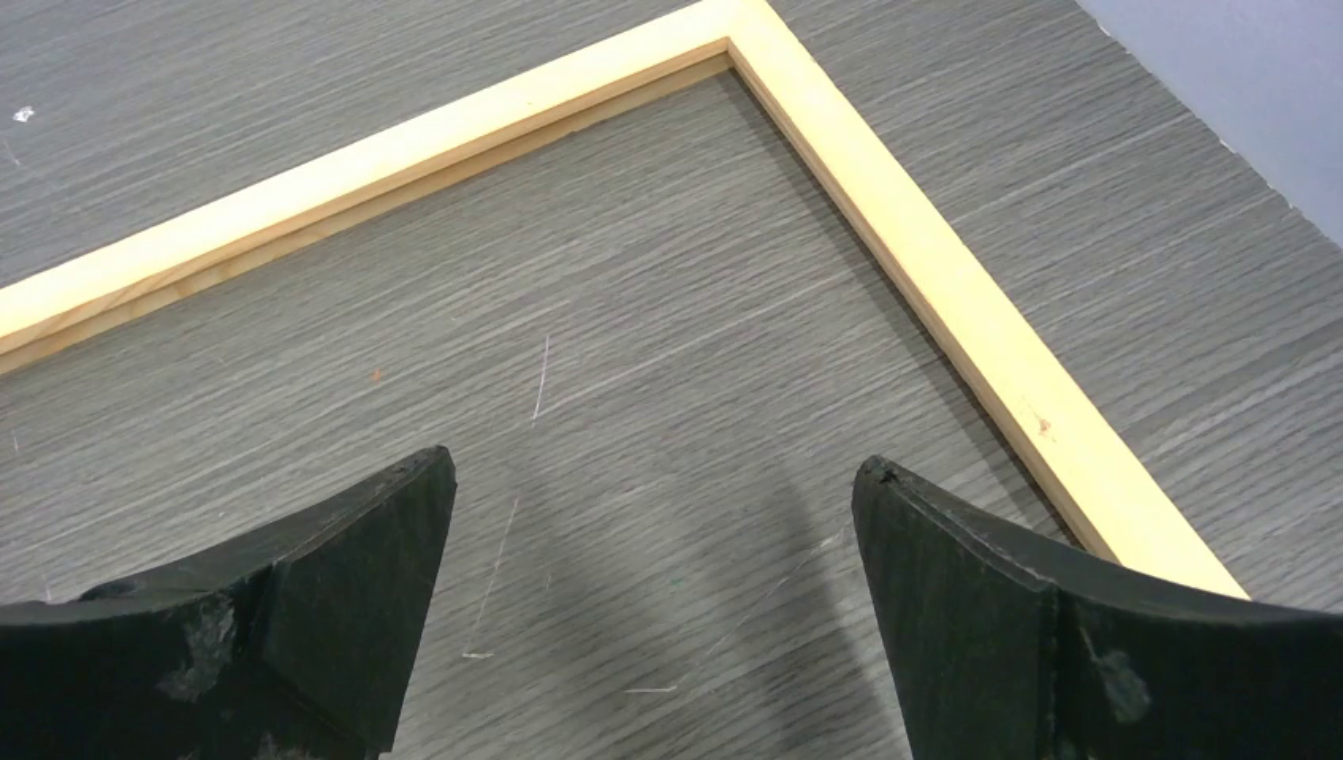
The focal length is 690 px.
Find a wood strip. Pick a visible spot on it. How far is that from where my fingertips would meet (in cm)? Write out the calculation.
Where the fingertips would meet: at (649, 472), depth: about 14.9 cm
Wood strip: at (1126, 521), depth: about 17.1 cm
Ahead = object depth - fingertip depth = 17.1 - 14.9 = 2.2 cm
Right of the fingertips: about 12.0 cm
Down from the fingertips: about 1.6 cm
Straight-line distance = sqrt(ahead^2 + right^2 + down^2) = sqrt(2.2^2 + 12.0^2 + 1.6^2) = 12.3 cm
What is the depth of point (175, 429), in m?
0.22
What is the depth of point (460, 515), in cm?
19.8
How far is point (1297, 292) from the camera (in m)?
0.20
